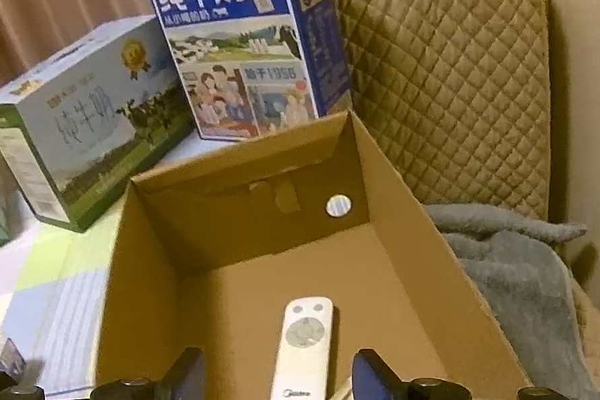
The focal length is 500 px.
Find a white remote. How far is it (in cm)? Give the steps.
Position in the image: (302, 356)
Edge pixels: (277, 354), (329, 360)
Size in the image = sqrt((329 - 277)^2 + (360 - 354)^2) = 52 px
True size: about 4.3 cm
Depth = focal length * true size / size in the image = 500 * 4.3 / 52 = 41.3 cm
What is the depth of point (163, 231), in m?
0.48
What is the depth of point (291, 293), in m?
0.47
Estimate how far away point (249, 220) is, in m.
0.48
